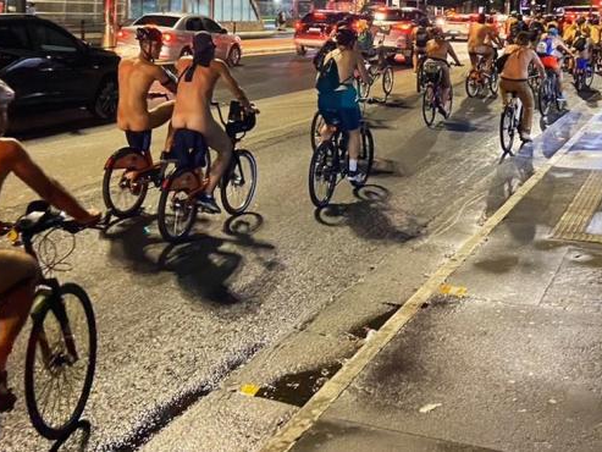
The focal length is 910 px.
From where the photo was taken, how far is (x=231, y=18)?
4743 cm

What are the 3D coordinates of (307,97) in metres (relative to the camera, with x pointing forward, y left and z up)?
(19.79, -0.13, 2.79)

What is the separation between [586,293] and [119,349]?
133 inches

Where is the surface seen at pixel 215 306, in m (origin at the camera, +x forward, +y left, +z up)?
(6.51, 0.61, -0.57)

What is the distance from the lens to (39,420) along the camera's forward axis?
4222 millimetres

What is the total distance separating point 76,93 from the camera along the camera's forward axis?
568 inches

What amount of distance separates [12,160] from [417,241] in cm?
537

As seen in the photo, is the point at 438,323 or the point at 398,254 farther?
the point at 398,254

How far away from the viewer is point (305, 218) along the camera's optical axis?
9.17m

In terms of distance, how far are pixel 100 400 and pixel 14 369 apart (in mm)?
522

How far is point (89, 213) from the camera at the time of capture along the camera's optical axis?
4.12m

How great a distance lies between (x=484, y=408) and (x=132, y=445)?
5.81 ft

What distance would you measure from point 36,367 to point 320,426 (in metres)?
1.37

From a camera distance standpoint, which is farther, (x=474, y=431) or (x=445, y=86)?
(x=445, y=86)

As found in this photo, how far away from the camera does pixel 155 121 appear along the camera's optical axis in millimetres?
8602

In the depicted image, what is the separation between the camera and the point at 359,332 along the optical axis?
6.16 m

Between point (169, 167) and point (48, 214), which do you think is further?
point (169, 167)

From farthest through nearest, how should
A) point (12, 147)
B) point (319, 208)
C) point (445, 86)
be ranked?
1. point (445, 86)
2. point (319, 208)
3. point (12, 147)

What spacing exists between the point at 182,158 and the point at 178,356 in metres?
2.90

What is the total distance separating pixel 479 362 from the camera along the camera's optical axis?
17.5 feet

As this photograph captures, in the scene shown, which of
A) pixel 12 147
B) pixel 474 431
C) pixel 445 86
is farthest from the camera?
pixel 445 86

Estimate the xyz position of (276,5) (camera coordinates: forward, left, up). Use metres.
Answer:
(61.73, 1.66, 14.93)

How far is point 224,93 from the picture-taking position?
60.5ft
